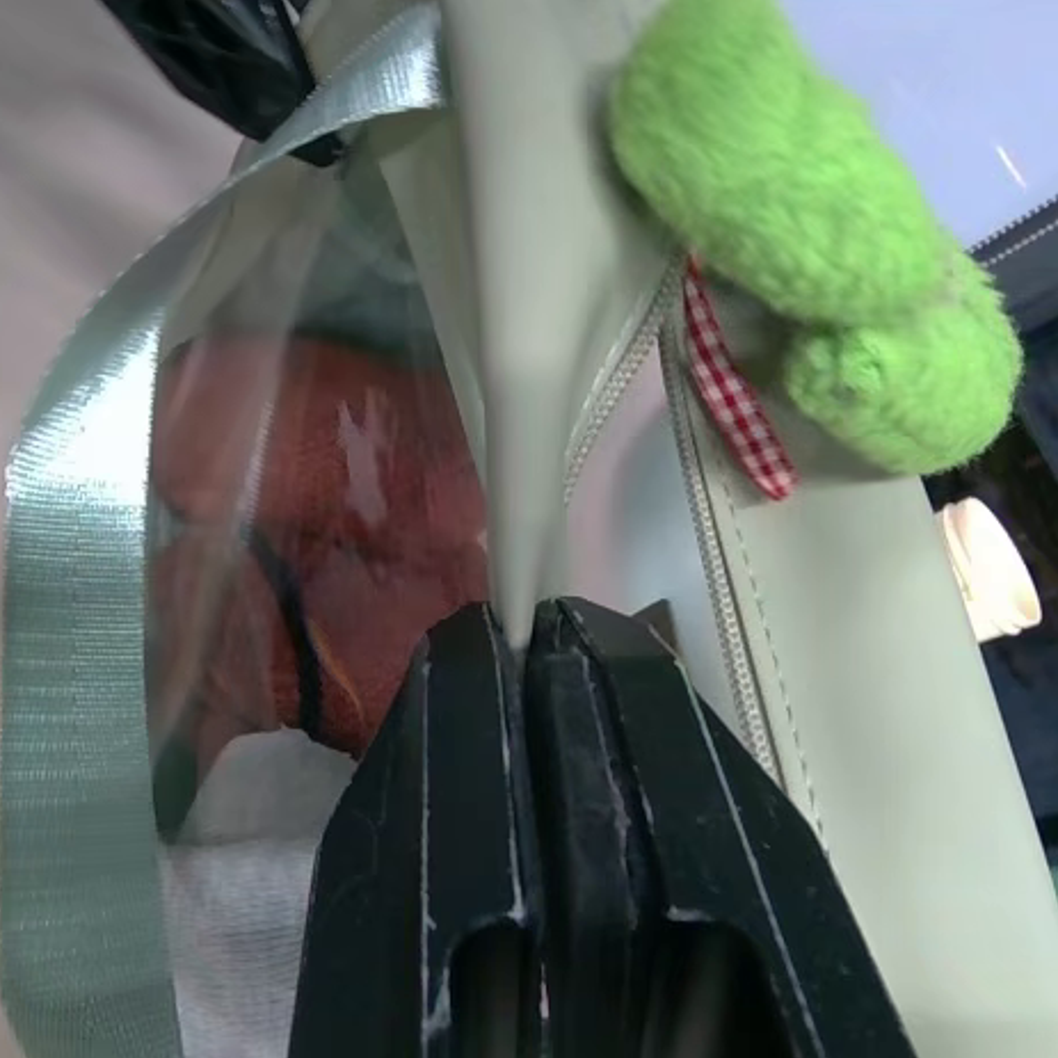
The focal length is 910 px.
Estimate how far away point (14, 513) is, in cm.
20.6
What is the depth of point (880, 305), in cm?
11.3
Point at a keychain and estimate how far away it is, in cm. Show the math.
Location: (807, 204)
Endpoints: (738, 289), (905, 165)
Apparent size = sqrt((905 - 738)**2 + (289 - 165)**2) = 208 px
Physical size ~ 2.5 cm
Depth = focal length * physical size / apparent size = 910 * 2.5 / 208 = 10.9 cm
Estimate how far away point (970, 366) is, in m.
0.12
